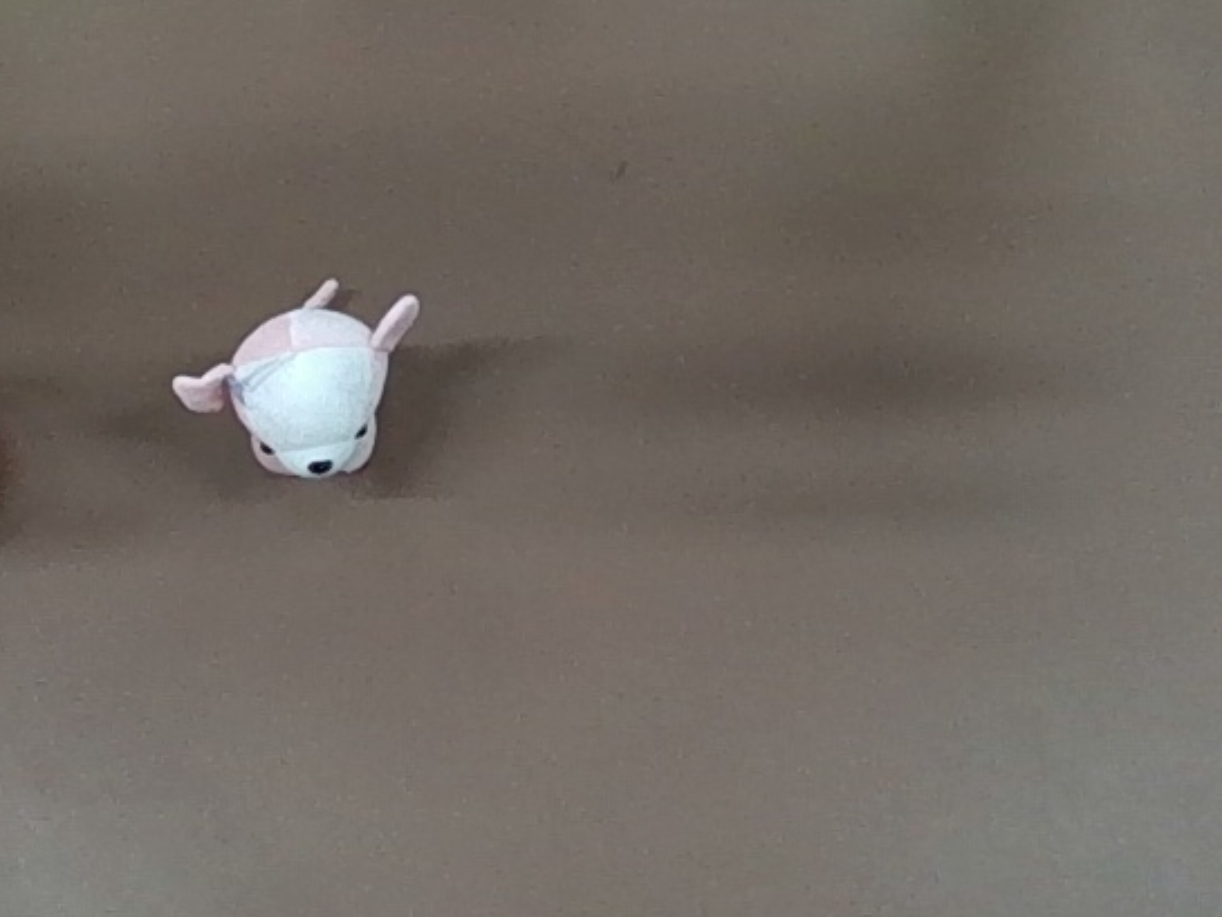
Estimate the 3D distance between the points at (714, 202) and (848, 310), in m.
0.136
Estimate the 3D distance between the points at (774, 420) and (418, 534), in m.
0.283
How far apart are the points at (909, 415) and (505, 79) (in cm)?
42.1
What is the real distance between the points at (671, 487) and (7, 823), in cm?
53.0
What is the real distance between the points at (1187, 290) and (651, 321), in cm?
42.0
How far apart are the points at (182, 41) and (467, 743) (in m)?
0.621
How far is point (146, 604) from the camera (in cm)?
107.9
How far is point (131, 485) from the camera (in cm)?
111.1
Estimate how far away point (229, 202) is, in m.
1.190
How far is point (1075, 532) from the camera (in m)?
1.084
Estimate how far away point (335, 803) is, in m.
1.024
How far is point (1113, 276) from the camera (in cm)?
115.5
